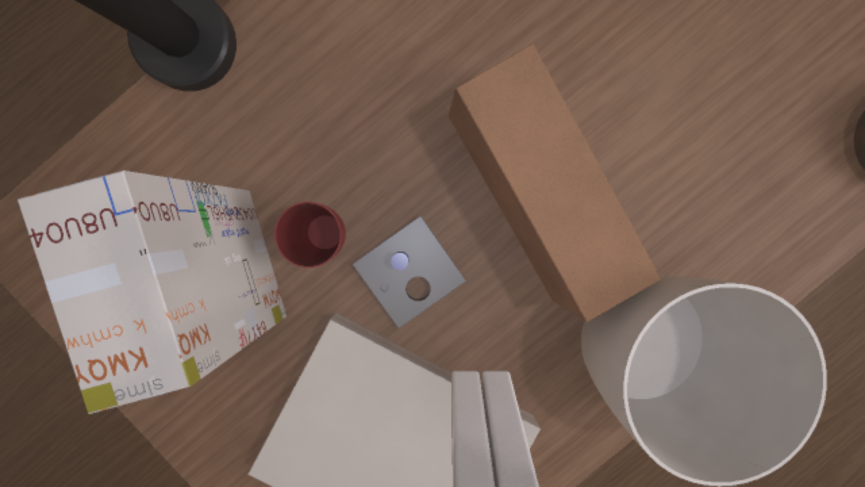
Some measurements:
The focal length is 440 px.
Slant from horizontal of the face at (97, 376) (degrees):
0
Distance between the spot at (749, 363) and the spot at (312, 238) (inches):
16.2
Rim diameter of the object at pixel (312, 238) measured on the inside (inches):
2.1
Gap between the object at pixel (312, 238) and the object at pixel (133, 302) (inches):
1.2
